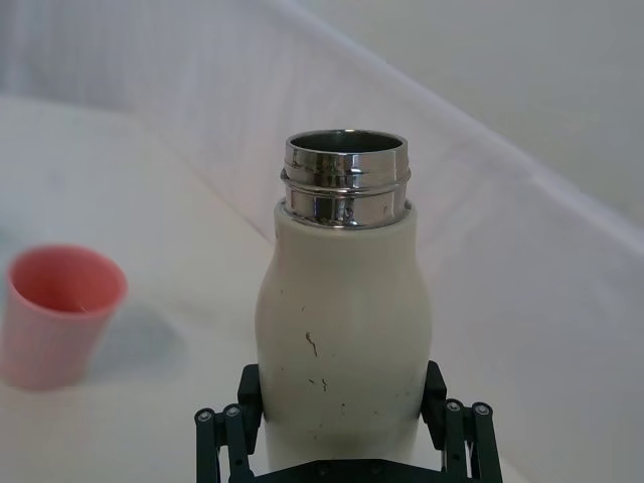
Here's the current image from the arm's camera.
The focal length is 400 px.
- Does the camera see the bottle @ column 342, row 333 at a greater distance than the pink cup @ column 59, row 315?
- No
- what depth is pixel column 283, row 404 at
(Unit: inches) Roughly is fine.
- It's about 6 inches away.
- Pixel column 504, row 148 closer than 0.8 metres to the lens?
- Yes
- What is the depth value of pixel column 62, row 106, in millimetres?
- Around 611 millimetres.
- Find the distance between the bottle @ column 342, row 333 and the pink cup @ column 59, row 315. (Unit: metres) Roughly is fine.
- Around 0.19 metres.
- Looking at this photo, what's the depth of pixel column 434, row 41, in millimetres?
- Approximately 473 millimetres.
